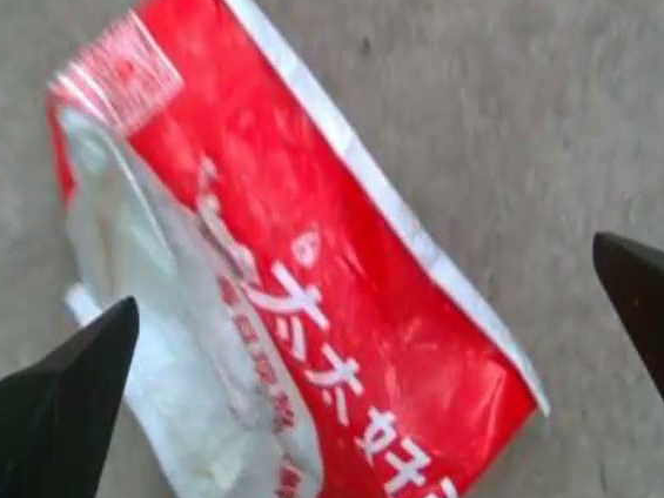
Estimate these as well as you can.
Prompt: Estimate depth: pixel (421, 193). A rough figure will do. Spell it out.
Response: Twenty centimetres

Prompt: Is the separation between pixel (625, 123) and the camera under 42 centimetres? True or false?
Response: True

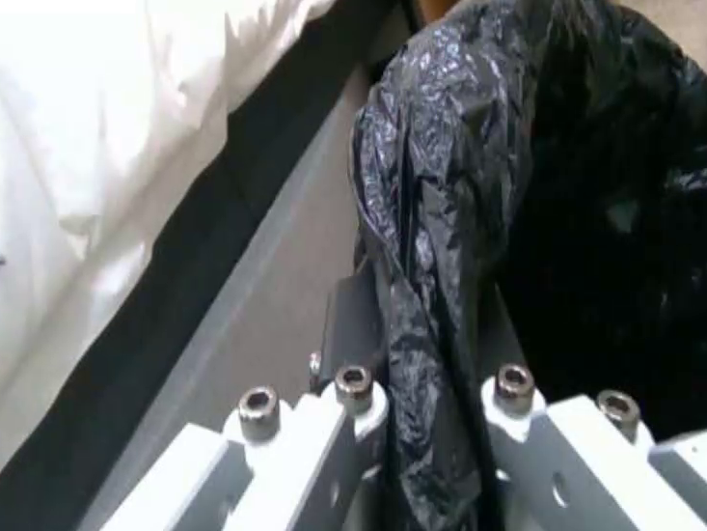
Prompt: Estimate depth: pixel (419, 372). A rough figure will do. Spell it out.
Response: Ten centimetres

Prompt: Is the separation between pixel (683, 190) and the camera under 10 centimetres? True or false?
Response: False

